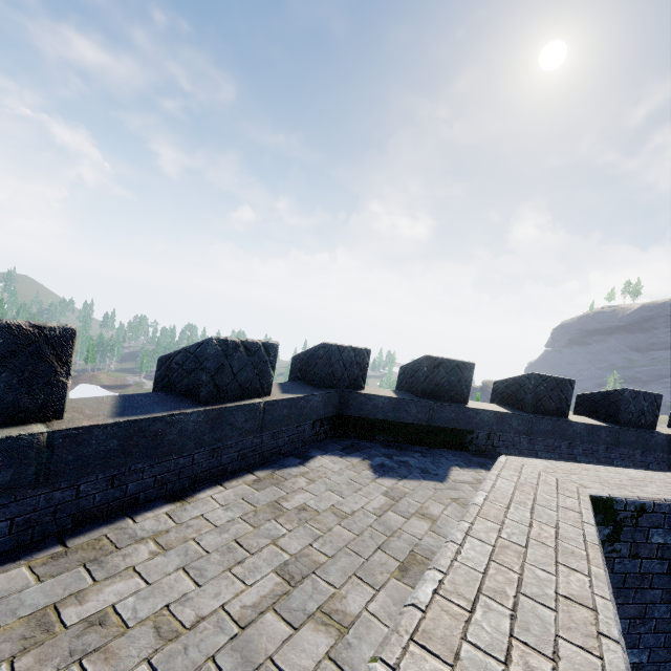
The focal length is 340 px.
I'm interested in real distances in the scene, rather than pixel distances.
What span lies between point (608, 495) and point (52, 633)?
17.5 ft

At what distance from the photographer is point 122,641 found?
2.33 meters

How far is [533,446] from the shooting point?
27.3 ft

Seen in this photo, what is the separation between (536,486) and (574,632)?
216 centimetres

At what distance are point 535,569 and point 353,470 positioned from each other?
12.5 ft

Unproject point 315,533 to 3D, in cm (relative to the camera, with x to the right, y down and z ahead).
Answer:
(-24, 228, 387)

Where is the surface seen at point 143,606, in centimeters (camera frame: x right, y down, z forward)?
(-149, 210, 260)

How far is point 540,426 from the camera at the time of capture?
328 inches

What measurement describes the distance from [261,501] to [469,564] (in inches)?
114

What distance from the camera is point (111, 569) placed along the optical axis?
2.88m

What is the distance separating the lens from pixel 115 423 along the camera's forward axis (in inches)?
135

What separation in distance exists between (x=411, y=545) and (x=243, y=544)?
6.31ft

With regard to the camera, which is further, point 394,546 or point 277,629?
point 394,546

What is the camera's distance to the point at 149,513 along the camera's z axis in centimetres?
372

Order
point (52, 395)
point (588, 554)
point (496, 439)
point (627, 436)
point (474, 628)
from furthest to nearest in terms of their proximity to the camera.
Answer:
point (627, 436) → point (496, 439) → point (52, 395) → point (588, 554) → point (474, 628)

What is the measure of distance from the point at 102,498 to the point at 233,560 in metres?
1.52

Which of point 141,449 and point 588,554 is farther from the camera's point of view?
point 141,449

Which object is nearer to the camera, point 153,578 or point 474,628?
point 474,628

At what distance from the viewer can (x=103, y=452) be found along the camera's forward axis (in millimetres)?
3381

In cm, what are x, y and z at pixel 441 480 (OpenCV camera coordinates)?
(190, 260, 600)

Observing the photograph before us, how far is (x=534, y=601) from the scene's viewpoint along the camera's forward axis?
194cm

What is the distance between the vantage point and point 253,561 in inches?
129

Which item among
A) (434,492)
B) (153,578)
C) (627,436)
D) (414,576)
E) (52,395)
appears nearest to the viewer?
(153,578)
